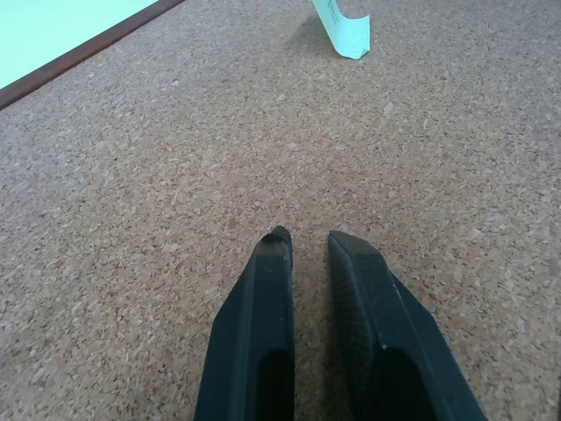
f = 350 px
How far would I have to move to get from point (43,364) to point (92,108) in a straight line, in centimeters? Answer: 12.8cm.
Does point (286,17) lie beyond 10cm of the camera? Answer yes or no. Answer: Yes.
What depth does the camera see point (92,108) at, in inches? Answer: 6.9in.
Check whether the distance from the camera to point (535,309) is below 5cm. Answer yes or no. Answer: No.
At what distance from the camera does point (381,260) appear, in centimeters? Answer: 8.1cm.
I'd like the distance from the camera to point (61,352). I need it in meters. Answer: 0.095m.
